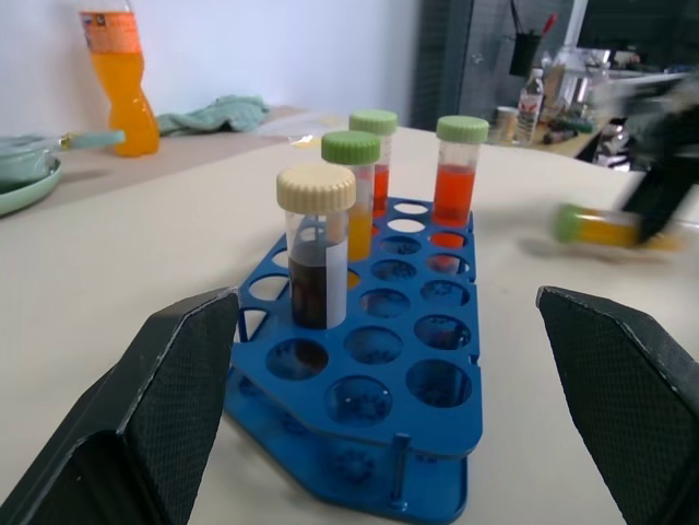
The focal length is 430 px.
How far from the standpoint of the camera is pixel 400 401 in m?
0.170

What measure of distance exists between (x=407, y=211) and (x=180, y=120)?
49.1 cm

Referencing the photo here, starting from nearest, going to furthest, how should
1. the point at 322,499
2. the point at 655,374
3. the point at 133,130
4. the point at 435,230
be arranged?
the point at 655,374, the point at 322,499, the point at 435,230, the point at 133,130

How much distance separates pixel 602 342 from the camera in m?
0.077

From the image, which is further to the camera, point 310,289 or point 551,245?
point 551,245

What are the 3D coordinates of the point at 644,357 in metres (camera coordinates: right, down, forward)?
(0.046, 0.014, 0.066)

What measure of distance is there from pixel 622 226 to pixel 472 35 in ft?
3.320

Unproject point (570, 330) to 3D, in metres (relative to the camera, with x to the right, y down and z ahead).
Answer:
(0.045, 0.013, 0.087)

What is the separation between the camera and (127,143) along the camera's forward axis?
58.3 cm

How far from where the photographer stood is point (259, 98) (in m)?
0.800

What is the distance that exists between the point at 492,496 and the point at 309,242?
0.432ft

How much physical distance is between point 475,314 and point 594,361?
0.475ft

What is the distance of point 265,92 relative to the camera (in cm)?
85.1

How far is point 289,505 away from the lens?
176mm

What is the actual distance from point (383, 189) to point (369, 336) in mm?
143

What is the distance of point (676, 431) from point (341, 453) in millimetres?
156

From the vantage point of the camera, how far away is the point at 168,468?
0.065m

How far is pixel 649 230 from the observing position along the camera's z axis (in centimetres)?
33.7

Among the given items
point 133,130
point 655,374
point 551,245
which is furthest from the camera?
point 133,130

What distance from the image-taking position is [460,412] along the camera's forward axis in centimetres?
16.6

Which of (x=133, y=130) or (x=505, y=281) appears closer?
(x=505, y=281)

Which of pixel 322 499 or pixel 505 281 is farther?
pixel 505 281

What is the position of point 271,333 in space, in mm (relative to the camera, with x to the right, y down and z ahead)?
(-37, 33, 208)
